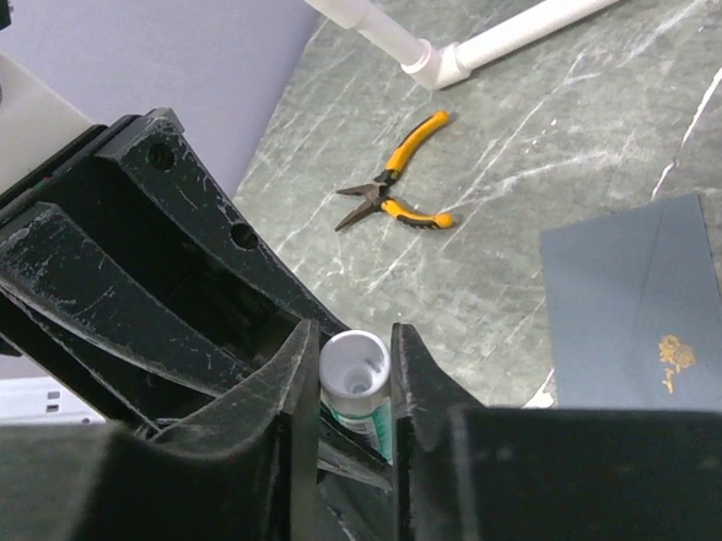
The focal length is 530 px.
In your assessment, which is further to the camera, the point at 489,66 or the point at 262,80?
the point at 262,80

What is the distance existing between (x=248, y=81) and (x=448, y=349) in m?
0.464

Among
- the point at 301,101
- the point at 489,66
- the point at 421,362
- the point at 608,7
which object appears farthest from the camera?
the point at 301,101

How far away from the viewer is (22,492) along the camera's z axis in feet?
0.107

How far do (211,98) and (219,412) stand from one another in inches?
26.28

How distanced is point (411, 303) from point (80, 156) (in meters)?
0.360

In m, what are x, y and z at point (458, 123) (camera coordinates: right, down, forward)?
(0.091, -0.138, 0.493)

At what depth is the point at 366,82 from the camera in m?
0.599

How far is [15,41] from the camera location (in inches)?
21.41

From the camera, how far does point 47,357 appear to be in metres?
0.162

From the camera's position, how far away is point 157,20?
24.07 inches

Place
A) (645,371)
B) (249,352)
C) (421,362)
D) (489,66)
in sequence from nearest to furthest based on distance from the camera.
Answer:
(421,362) < (249,352) < (645,371) < (489,66)

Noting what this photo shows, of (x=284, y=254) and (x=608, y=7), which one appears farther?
(x=284, y=254)

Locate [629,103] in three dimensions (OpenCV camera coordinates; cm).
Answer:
(19.9, -12.4, 38.4)

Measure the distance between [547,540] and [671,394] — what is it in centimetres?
35.1

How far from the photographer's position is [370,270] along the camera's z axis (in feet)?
1.726

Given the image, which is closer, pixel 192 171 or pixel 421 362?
pixel 421 362

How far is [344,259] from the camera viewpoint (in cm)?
55.6

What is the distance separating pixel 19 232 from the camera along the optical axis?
5.10 inches

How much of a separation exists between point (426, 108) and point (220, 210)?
1.329 ft

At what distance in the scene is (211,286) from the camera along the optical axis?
175 millimetres

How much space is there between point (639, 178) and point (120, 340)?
35.4 centimetres

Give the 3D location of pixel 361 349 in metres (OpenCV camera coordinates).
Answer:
(0.000, 0.018, 0.126)
